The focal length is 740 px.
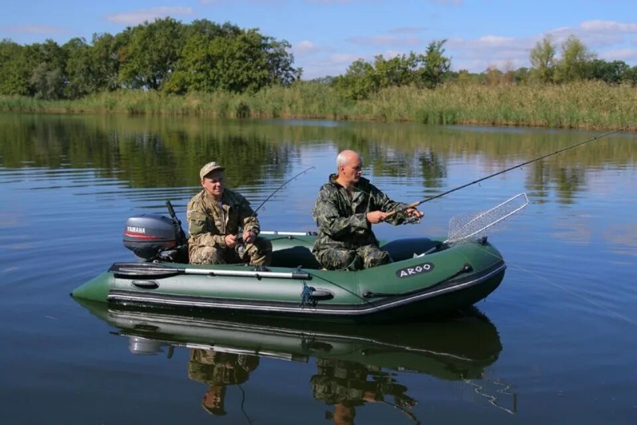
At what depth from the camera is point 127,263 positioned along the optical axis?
6328mm

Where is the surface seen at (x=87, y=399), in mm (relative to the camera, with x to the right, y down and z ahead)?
(-1393, 1128, 4473)

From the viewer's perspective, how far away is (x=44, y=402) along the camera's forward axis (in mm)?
4418

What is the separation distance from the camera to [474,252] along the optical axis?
19.2 ft

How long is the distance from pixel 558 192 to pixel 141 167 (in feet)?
28.3

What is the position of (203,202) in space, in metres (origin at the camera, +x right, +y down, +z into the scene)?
(-0.98, -0.09, 6.29)

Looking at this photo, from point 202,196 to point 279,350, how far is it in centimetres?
159

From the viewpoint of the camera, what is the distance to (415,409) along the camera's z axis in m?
4.39

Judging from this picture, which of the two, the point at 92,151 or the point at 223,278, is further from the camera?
the point at 92,151

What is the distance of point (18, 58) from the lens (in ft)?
200

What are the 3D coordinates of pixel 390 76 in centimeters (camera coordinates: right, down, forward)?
(399, -756, 4106)

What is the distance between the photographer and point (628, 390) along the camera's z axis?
4621 mm

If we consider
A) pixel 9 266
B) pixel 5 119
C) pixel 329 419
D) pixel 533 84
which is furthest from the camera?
pixel 5 119

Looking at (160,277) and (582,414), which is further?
(160,277)

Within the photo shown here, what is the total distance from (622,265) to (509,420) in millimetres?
3842

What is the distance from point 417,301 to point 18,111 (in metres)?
47.8

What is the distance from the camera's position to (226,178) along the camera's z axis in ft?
47.6

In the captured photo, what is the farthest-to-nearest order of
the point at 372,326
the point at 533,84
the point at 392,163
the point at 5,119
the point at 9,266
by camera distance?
the point at 5,119 > the point at 533,84 > the point at 392,163 > the point at 9,266 > the point at 372,326

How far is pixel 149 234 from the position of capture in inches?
249

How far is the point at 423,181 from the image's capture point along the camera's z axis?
14.0 meters

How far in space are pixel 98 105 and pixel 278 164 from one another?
32.7 m

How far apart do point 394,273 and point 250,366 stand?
4.42ft

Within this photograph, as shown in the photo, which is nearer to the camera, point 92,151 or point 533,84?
point 92,151
